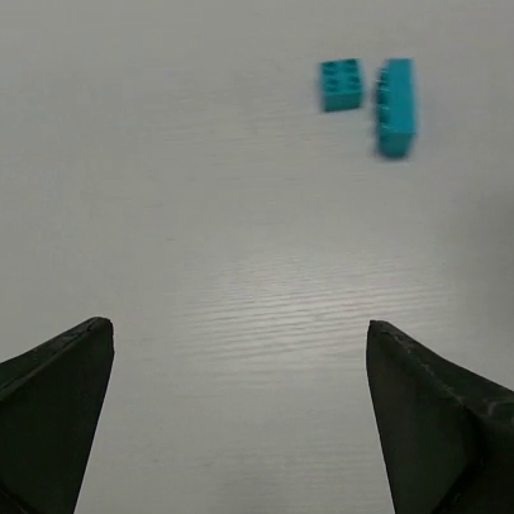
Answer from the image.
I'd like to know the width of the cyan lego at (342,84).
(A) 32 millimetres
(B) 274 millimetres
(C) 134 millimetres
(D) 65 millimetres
A

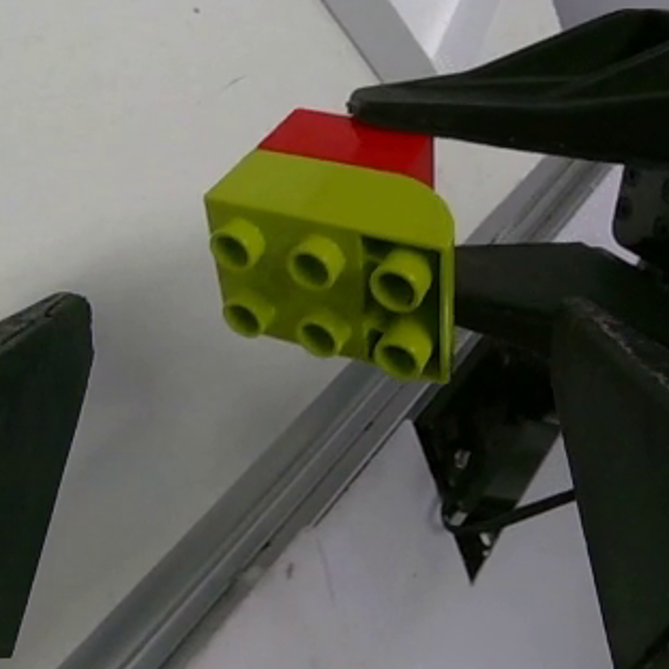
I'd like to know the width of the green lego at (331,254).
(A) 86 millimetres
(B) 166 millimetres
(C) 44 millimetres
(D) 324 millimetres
C

